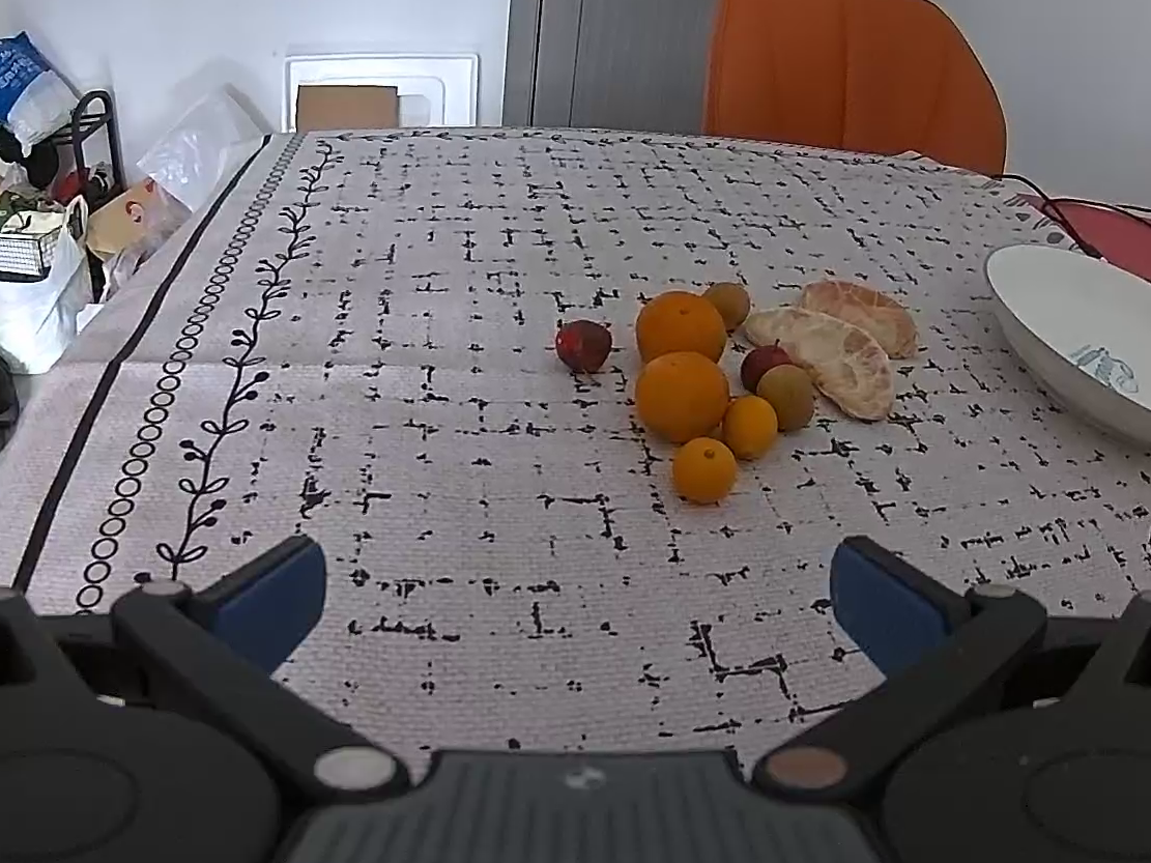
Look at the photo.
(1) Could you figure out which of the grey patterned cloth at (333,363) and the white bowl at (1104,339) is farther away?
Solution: the white bowl
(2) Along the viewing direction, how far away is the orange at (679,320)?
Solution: about 0.342 m
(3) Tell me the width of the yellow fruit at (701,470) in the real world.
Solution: about 0.024 m
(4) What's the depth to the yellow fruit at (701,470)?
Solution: about 0.283 m
